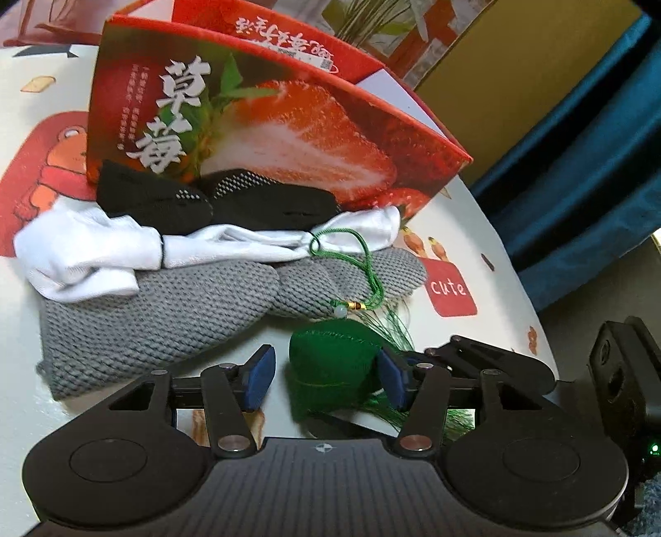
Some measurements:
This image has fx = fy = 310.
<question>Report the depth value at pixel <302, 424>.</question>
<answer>17 cm.</answer>
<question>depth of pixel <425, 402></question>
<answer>8 cm.</answer>
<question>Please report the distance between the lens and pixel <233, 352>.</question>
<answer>17 cm.</answer>
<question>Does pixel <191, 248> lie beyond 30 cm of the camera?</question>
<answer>No.</answer>
